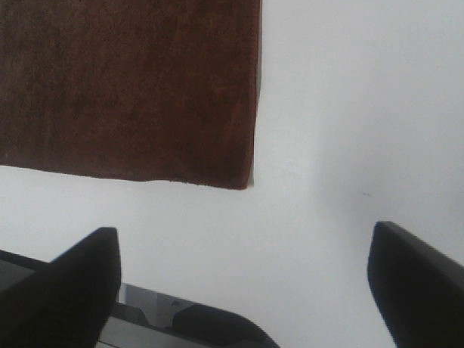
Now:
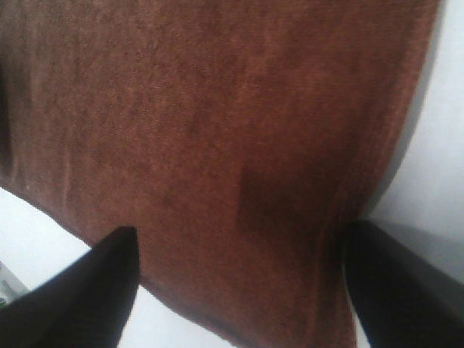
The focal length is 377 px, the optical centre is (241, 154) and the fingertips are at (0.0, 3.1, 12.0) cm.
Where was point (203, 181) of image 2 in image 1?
[156, 93]
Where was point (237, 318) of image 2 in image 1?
[184, 168]
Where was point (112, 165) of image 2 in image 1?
[89, 108]
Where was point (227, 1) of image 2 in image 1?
out of view
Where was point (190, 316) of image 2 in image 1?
[155, 180]
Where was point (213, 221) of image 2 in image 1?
[164, 115]
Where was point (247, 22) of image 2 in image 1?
out of view
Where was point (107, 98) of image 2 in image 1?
[84, 64]
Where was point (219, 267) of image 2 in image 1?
[170, 142]
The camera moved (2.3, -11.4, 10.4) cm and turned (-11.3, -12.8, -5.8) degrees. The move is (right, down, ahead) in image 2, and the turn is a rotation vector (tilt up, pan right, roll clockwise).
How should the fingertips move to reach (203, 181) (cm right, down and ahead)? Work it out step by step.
Same point in image 1: (156, 93)
Lens distortion: small
Corrected for the turn = (156, 93) rotated by (11.3, 12.8, 5.8) degrees = (250, 11)
Shift in y = 11 - 181 = -170 px
Pixels from centre = 11 - 154 = -143 px
Depth = (focal length * move down - pixels from centre * move ahead) / shift = (377 * (-11.4) - (-143) * 10.4) / (-170) = (-4297.8 - (-1487.2)) / (-170) = -2810.6 / (-170) = 16.5 cm
Right of the camera = (x - centre x) * depth / focal length = (203 - 241) * 16.5 / 377 = -1.7 cm
Down from the camera = (y - centre y) * depth / focal length = (181 - 154) * 16.5 / 377 = 1.2 cm
From the fingertips = (right, down, depth) - fingertips = (-1.7, 1.2, 16.5) - (0.0, 3.1, 12.0) = (-1.7, -1.9, 4.5) cm
Is that point where the fingertips would close? no
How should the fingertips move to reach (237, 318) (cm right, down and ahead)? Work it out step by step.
Same point in image 1: (184, 168)
Lens distortion: small
Corrected for the turn = (184, 168) rotated by (11.3, 12.8, 5.8) degrees = (271, 92)
Shift in y = 92 - 318 = -226 px
Pixels from centre = 92 - 154 = -62 px
Depth = (focal length * move down - pixels from centre * move ahead) / shift = (377 * (-11.4) - (-62) * 10.4) / (-226) = (-4297.8 - (-644.8)) / (-226) = -3653 / (-226) = 16.2 cm
Right of the camera = (x - centre x) * depth / focal length = (237 - 241) * 16.2 / 377 = -0.2 cm
Down from the camera = (y - centre y) * depth / focal length = (318 - 154) * 16.2 / 377 = 7.0 cm
From the fingertips = (right, down, depth) - fingertips = (-0.2, 7.0, 16.2) - (0.0, 3.1, 12.0) = (-0.2, 3.9, 4.2) cm
Is that point where the fingertips would close? no
